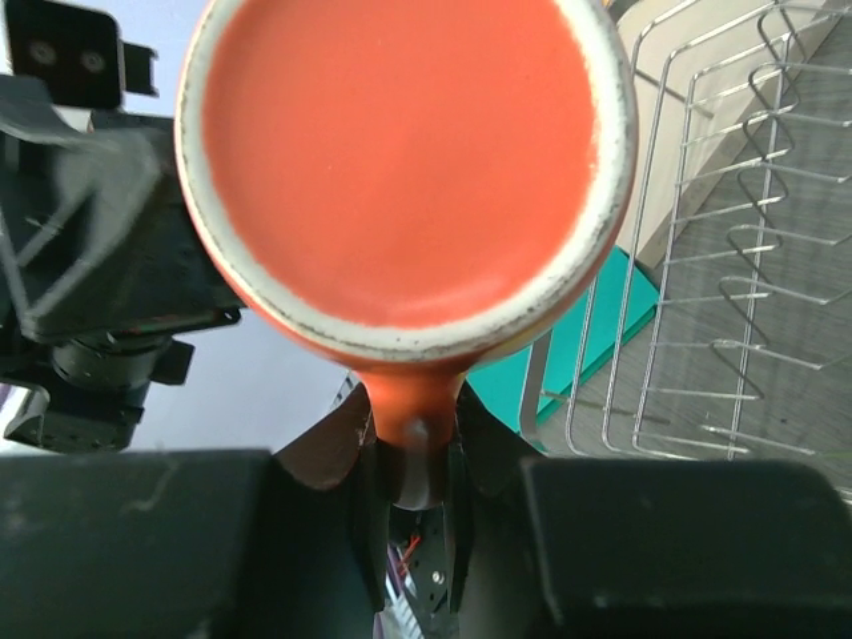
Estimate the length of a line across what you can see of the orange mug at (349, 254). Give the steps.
True span ≈ 4.9 cm
Edge pixels: (211, 254), (605, 254)
Apparent span = 605 - 211 = 394 px
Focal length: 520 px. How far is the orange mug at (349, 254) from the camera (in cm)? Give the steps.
Depth = focal length * true span / apparent span = 520 * 4.9 / 394 = 6.5 cm
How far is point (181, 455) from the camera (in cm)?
3.5
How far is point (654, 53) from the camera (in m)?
0.48
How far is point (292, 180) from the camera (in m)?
0.06
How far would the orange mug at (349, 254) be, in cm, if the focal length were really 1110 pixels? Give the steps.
Depth = focal length * true span / apparent span = 1110 * 4.9 / 394 = 13.8 cm
